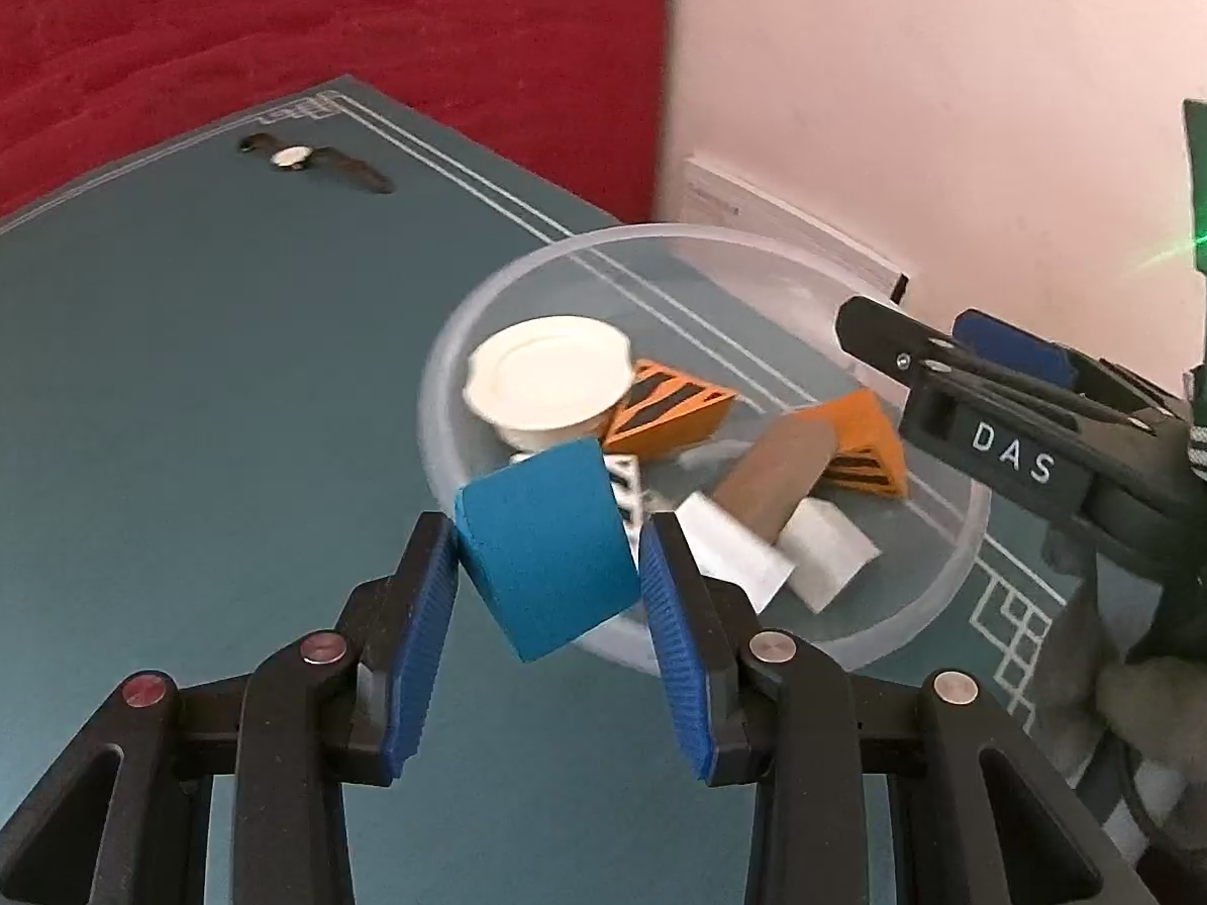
Q1. What's the grasp width for the blue block seen at (x=547, y=563)? In millimeters, please. Digits only.
A1. 30

Q2. From this vantage point, how far off is the blue block seen at (x=547, y=563)? In millimeters, please. Digits only.
A2. 112

